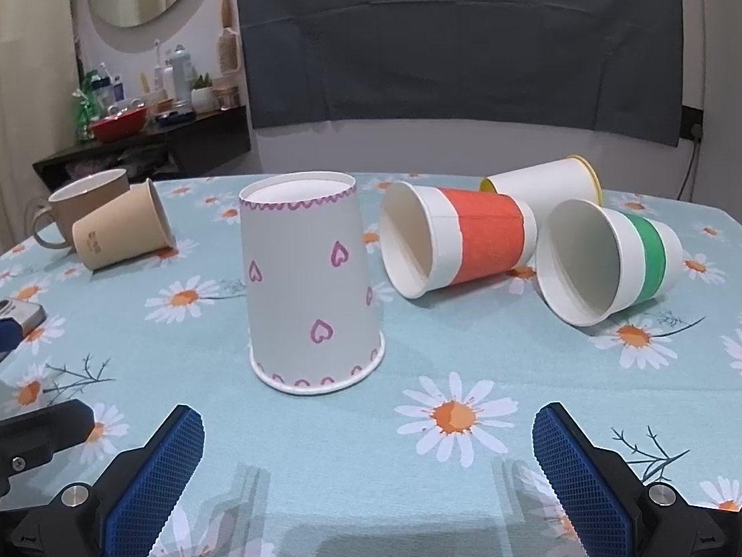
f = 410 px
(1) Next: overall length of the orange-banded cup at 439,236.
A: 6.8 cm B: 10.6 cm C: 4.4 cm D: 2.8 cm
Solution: B
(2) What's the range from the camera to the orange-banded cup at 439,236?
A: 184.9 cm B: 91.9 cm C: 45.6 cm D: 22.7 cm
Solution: D
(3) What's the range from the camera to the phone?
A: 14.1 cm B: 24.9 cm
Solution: B
